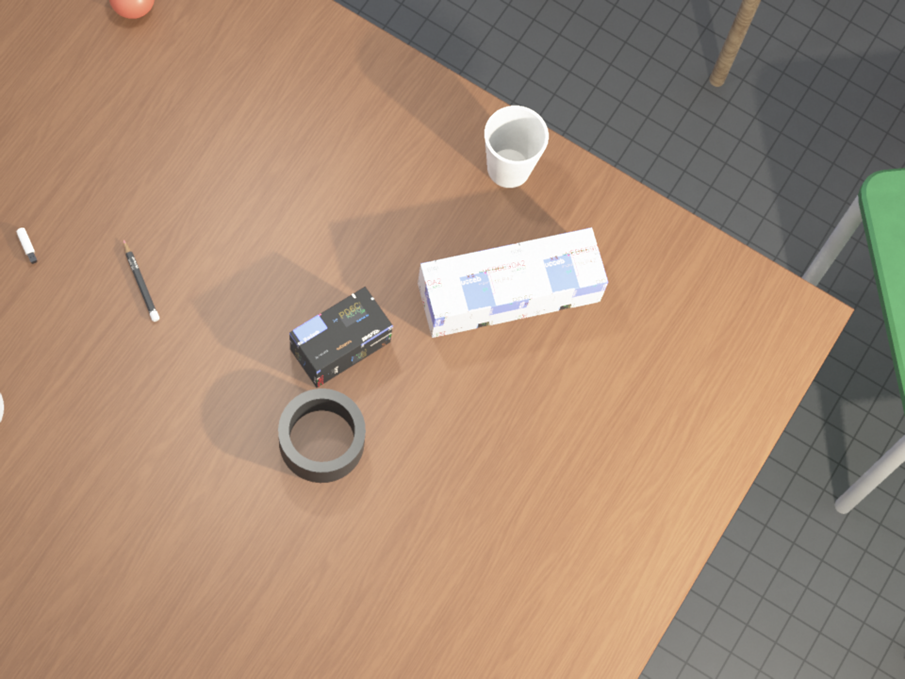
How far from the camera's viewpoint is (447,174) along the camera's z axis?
234.7cm

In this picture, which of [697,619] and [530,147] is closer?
[530,147]

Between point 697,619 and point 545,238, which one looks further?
point 697,619

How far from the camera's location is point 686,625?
10.155 feet

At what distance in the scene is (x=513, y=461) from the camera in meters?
2.23

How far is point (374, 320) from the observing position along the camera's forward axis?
7.252 ft

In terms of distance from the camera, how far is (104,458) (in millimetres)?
2197

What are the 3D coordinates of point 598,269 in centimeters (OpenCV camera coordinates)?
(17.3, -8.3, 224.6)

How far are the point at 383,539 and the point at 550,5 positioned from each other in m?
1.54

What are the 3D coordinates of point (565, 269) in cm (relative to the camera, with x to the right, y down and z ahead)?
(13.3, -8.3, 224.3)

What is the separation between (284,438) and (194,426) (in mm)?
119

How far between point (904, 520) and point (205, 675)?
1481 mm

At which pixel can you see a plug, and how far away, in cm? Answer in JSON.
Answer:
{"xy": [26, 245], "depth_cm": 226.6}

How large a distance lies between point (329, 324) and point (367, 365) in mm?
82

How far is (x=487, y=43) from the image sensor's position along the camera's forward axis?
3422 mm

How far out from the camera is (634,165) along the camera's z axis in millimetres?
3362

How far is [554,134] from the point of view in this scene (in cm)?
237.5

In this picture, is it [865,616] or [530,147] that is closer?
[530,147]
